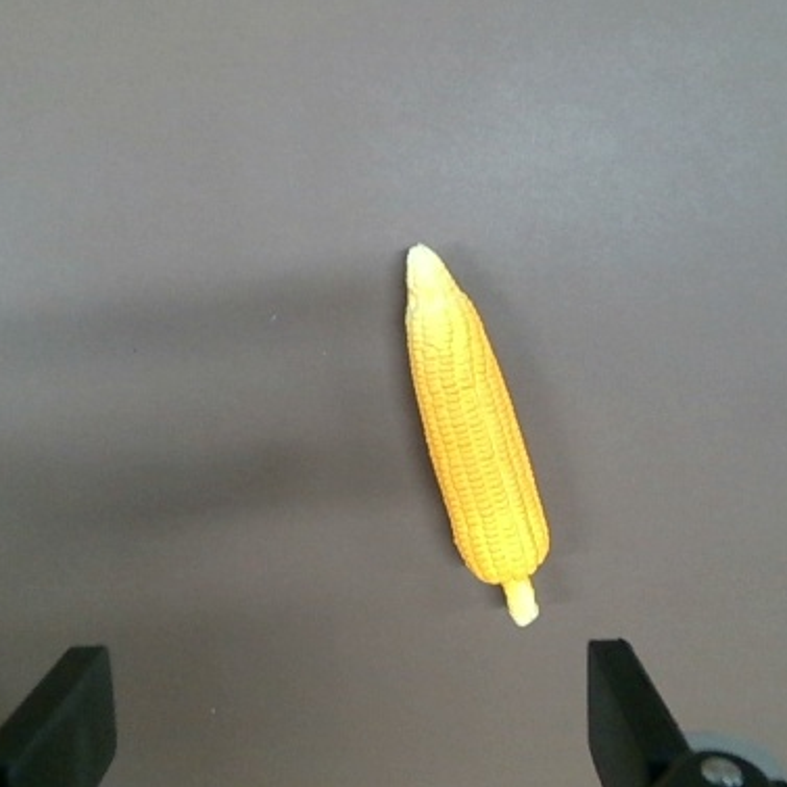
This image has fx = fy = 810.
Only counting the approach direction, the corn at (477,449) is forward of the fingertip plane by 0.247 m.
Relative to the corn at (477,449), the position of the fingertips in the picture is lower.
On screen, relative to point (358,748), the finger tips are higher.
